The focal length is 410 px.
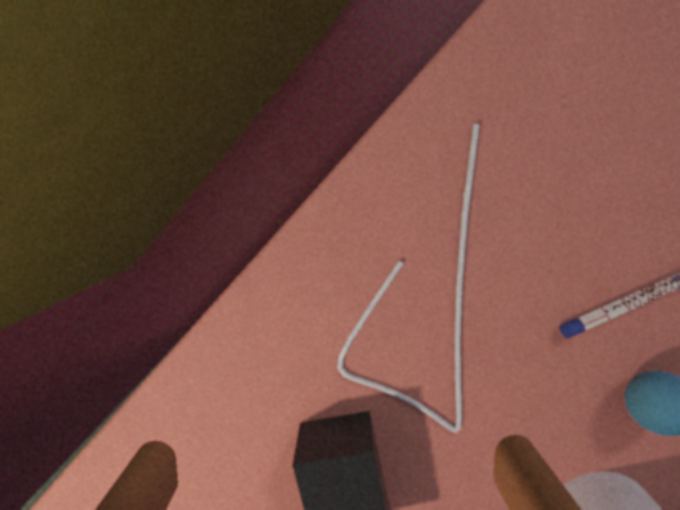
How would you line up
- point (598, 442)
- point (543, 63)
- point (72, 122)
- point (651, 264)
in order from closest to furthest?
point (543, 63) → point (651, 264) → point (598, 442) → point (72, 122)

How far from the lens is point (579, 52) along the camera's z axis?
0.258 m

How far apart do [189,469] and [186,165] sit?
65.4 centimetres

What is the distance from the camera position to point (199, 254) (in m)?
1.086

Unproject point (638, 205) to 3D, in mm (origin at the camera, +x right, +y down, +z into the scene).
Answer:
(201, -34, 278)

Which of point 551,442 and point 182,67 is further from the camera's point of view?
point 182,67

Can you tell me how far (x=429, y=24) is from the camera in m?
0.959

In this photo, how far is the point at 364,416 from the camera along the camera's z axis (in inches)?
12.15

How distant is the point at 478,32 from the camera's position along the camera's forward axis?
0.842 ft

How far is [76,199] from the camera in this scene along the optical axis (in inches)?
22.15

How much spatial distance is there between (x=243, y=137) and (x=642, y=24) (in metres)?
0.888

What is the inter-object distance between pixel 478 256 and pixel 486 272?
0.013 m

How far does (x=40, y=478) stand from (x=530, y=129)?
5.270ft

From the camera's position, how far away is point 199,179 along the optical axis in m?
1.011

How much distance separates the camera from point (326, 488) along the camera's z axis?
0.276 metres

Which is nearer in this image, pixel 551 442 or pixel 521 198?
pixel 521 198

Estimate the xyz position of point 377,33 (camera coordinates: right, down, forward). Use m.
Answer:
(0.089, -0.517, 0.965)
